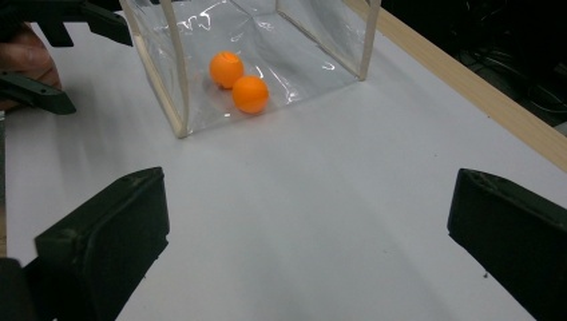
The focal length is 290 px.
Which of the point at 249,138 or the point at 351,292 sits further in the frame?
the point at 249,138

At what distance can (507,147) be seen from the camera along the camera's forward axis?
1.074 ft

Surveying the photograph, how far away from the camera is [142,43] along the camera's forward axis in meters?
0.386

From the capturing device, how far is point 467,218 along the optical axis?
8.1cm

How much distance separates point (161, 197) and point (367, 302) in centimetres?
19.6

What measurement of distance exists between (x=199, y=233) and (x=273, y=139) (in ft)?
0.399

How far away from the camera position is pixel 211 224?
247 millimetres

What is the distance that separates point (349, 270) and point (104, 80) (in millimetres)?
340

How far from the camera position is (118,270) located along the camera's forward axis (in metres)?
0.063

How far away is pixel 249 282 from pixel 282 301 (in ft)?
0.094

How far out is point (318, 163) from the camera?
0.294 metres

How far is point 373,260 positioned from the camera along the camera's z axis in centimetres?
23.9

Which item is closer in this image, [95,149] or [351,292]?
[351,292]

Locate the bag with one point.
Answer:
(166, 68)

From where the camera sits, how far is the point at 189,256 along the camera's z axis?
22.9 cm

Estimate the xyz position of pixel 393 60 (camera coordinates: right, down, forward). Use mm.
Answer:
(159, -143, 416)

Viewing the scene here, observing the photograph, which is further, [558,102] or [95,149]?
[558,102]

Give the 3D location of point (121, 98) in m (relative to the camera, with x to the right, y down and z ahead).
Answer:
(-0.184, -0.070, 0.328)
